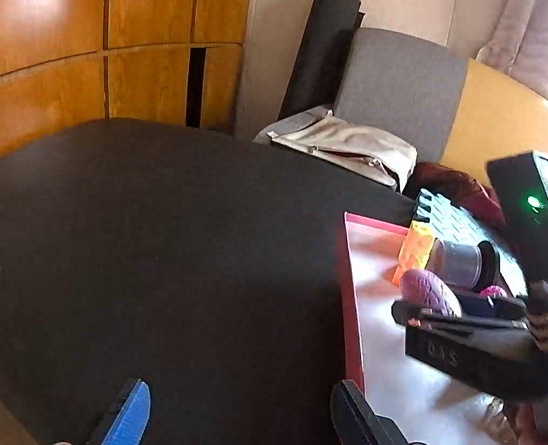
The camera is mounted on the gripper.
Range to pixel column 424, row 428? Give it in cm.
In this image, the depth of pixel column 424, row 428 is roughly 16 cm.
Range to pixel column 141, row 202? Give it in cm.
In this image, the depth of pixel column 141, row 202 is roughly 37 cm.
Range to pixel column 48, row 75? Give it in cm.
In this image, the depth of pixel column 48, row 75 is roughly 57 cm.
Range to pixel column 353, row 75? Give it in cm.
In this image, the depth of pixel column 353, row 75 is roughly 100 cm.
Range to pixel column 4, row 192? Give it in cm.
In this image, the depth of pixel column 4, row 192 is roughly 37 cm.
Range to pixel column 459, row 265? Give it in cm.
In this image, the depth of pixel column 459, row 265 is roughly 28 cm.
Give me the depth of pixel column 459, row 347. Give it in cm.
The camera sees pixel column 459, row 347 at a depth of 12 cm.
